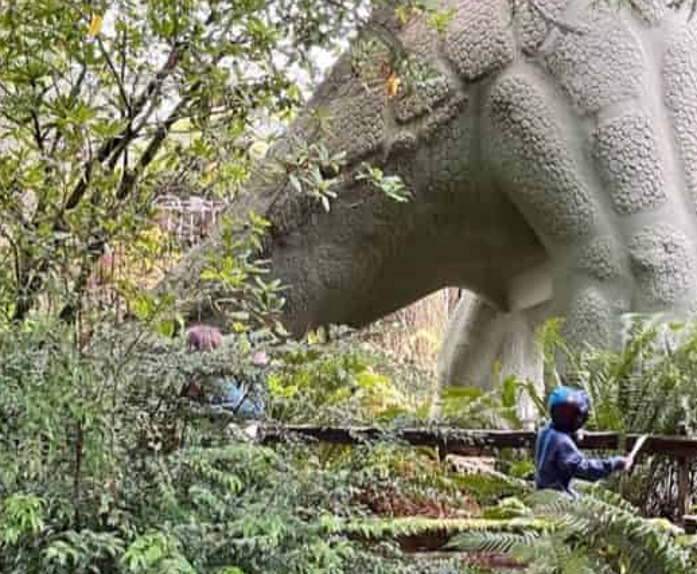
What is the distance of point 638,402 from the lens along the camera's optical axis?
19.2 ft

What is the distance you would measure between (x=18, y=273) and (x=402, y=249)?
124 inches

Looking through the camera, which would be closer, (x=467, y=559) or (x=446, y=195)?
(x=467, y=559)

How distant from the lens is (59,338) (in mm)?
2671

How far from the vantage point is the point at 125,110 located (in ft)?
15.6

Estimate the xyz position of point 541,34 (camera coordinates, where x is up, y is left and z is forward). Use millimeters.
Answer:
(1192, -910, 6096)

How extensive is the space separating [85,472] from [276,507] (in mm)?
372

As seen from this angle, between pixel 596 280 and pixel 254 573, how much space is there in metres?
3.88

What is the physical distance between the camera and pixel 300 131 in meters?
5.96

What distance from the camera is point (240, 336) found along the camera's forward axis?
3164mm

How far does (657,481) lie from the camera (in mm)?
5753

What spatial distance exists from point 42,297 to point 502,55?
10.2 ft

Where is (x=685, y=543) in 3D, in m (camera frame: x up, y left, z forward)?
(-0.70, -0.92, 3.54)

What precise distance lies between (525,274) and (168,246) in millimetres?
2400

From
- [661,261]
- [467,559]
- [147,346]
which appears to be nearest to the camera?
[147,346]

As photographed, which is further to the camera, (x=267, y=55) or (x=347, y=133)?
(x=347, y=133)

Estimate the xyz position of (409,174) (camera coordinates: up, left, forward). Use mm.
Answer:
(533, -289, 6125)

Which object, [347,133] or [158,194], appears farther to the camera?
[347,133]

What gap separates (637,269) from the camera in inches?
235

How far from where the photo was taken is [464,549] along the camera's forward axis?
3.66 meters

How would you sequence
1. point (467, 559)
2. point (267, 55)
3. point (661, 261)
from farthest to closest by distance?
point (661, 261) > point (267, 55) > point (467, 559)

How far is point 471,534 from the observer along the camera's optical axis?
3.34 meters

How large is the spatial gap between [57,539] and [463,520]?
101 inches
